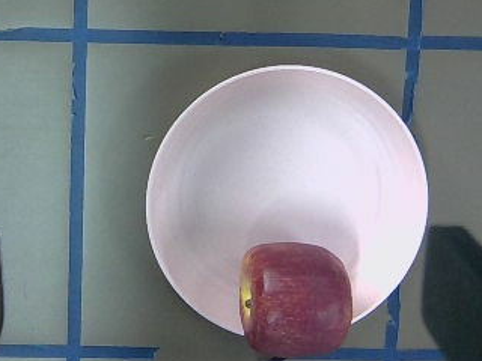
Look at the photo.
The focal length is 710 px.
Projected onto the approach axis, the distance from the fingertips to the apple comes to 0.265 metres.
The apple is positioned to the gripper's right.
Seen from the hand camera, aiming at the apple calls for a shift down.
